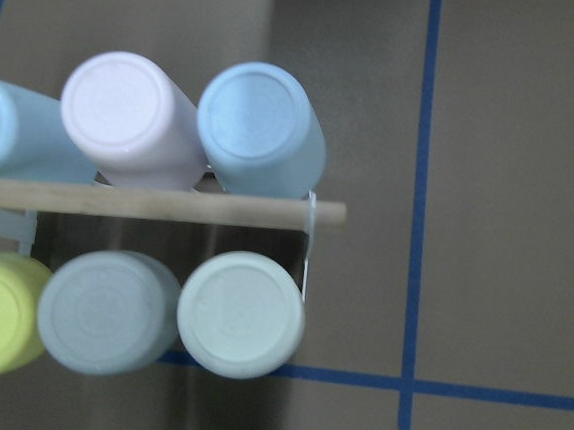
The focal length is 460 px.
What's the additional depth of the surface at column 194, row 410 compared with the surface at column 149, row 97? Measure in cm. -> 12.4
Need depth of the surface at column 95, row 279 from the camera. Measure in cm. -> 21.7
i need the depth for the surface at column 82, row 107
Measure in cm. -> 22.8
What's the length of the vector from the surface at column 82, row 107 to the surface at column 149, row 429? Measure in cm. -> 25.0
